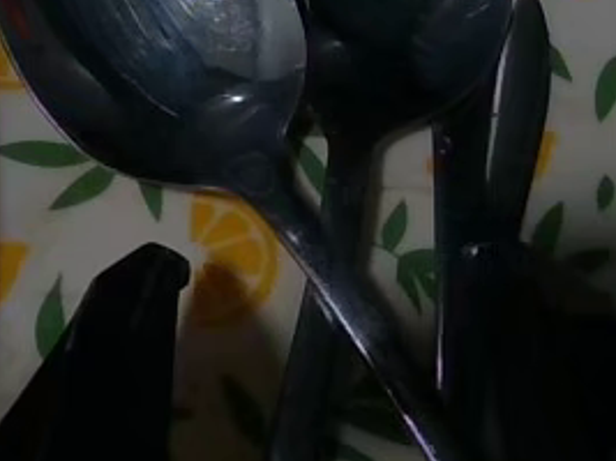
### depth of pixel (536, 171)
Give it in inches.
5.8 in

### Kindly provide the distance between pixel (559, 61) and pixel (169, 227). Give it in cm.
7.0 cm

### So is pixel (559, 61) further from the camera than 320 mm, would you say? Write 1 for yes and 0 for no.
0

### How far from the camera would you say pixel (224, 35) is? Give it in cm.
11.7 cm

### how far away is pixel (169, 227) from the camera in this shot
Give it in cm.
13.5 cm

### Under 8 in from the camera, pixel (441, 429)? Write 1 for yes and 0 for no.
1

